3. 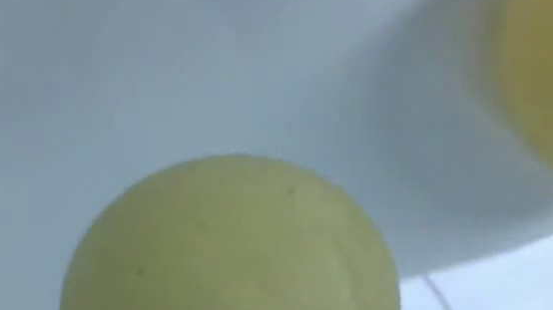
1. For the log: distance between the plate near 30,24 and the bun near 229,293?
Around 9.3 cm.
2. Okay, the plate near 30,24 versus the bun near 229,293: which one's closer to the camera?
The bun.
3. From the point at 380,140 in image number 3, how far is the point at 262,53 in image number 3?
Around 3.3 cm.
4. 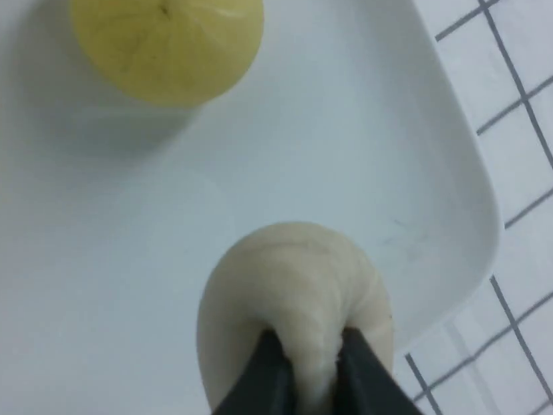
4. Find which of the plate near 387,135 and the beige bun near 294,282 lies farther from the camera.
The plate.
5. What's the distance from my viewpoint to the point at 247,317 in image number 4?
Around 11.3 cm.
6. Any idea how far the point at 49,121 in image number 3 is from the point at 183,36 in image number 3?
Around 3.3 cm.
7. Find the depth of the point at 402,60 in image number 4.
Around 21.8 cm.
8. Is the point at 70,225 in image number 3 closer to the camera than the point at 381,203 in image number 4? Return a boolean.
True
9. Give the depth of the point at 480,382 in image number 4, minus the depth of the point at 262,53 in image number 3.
6.2 cm.
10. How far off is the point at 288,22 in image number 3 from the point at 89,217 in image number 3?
Around 6.0 cm.
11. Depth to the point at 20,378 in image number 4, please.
Around 19.6 cm.
